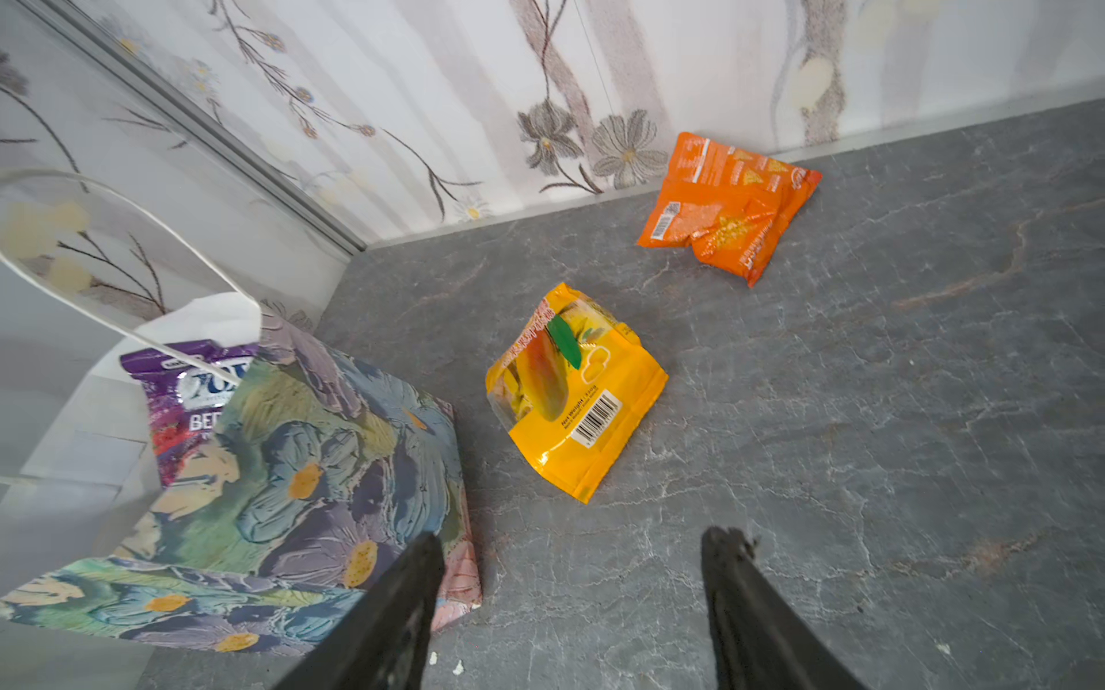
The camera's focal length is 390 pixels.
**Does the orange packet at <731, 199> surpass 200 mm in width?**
no

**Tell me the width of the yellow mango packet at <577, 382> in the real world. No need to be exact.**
around 135 mm

